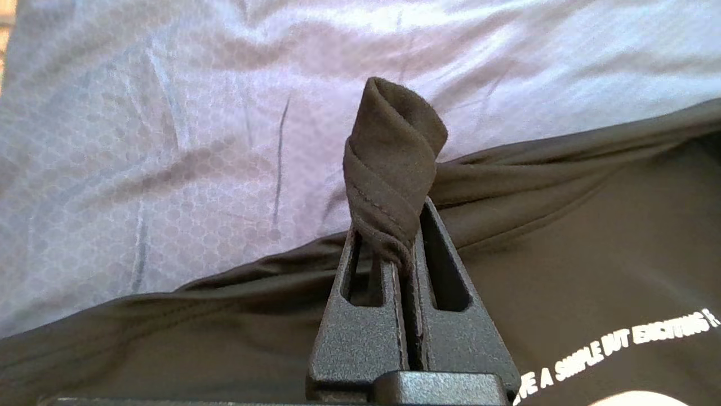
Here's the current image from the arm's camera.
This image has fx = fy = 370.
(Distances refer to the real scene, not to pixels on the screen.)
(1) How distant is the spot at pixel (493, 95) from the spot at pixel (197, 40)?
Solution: 0.194 m
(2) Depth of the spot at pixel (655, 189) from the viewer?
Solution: 0.214 m
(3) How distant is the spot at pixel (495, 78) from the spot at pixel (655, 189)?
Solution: 0.119 m
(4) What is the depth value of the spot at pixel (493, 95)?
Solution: 0.247 m
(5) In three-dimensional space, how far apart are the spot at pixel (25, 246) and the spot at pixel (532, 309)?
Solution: 0.255 m
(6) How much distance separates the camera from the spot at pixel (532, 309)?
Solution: 0.181 m
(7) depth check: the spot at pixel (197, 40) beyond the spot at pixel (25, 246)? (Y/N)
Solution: Y
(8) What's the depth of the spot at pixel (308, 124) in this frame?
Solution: 0.210 m
